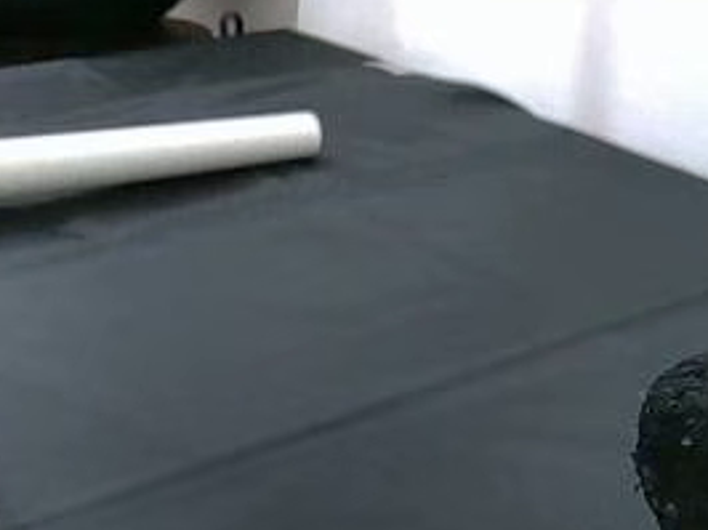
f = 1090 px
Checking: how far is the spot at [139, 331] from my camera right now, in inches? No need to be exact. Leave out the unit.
18
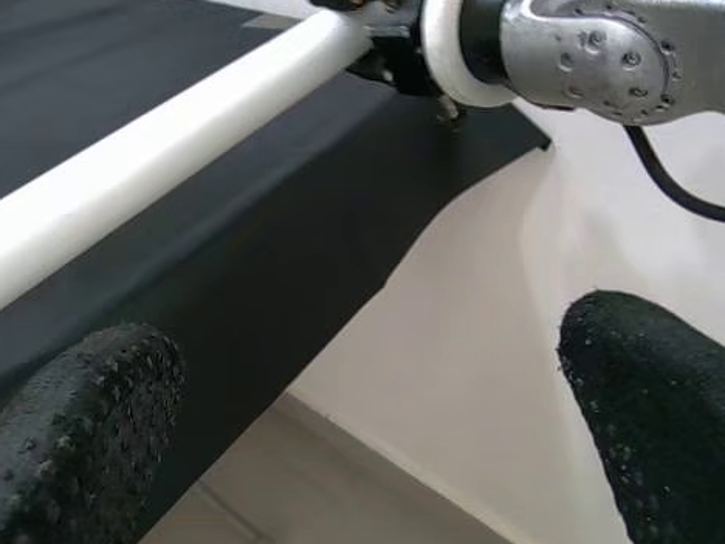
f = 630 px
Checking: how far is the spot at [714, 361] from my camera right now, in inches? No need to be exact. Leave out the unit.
3
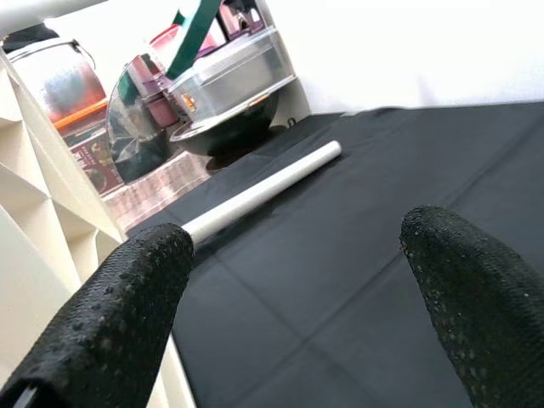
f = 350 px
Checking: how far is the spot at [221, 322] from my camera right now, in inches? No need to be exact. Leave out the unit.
15
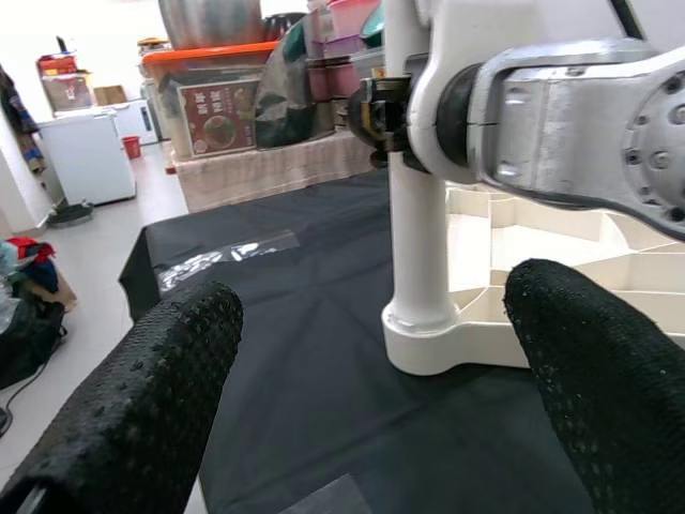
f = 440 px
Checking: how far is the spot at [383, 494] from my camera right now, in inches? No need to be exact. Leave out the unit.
9
